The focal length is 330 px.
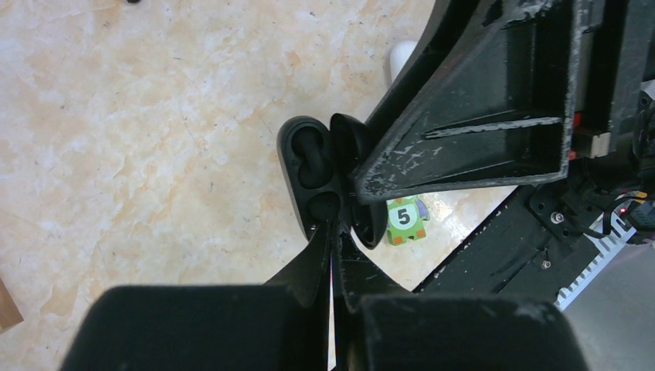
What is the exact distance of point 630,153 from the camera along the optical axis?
1.046 feet

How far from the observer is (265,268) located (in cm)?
35.4

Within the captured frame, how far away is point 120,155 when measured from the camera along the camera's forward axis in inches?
13.82

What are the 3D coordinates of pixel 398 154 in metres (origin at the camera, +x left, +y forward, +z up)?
(-0.026, 0.131, 0.012)

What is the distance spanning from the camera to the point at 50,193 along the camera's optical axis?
0.343 meters

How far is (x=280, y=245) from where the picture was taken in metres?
0.357

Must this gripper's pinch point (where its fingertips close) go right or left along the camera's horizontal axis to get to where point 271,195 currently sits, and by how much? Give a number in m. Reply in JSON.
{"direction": "left", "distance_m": 0.066}

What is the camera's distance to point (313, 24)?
1.234 ft

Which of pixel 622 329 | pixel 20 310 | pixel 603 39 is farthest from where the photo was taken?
pixel 622 329

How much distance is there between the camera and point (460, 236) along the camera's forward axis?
1.219ft

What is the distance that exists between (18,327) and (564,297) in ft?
1.887

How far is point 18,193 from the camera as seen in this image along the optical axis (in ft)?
1.119

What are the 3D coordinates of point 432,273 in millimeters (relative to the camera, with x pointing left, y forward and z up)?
(-109, 367, -97)

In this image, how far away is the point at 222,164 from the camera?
0.358 meters

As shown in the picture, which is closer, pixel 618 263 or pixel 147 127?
pixel 147 127

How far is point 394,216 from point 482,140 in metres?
0.222

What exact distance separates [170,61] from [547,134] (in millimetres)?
369

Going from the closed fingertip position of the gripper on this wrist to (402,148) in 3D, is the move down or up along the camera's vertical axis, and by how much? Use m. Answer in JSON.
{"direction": "up", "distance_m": 0.034}

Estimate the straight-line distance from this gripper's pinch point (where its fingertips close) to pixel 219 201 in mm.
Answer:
239

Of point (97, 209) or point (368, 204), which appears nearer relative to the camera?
point (368, 204)

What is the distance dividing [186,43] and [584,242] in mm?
496

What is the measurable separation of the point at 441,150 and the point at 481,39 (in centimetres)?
4.2

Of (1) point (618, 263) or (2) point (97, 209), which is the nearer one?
(2) point (97, 209)

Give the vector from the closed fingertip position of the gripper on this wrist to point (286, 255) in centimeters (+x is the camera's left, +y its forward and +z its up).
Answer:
(5.0, 20.8, -5.5)

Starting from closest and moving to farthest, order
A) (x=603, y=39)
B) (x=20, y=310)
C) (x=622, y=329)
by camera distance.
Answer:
1. (x=603, y=39)
2. (x=20, y=310)
3. (x=622, y=329)

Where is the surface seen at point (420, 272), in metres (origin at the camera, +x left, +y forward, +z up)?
(-0.096, 0.366, -0.095)
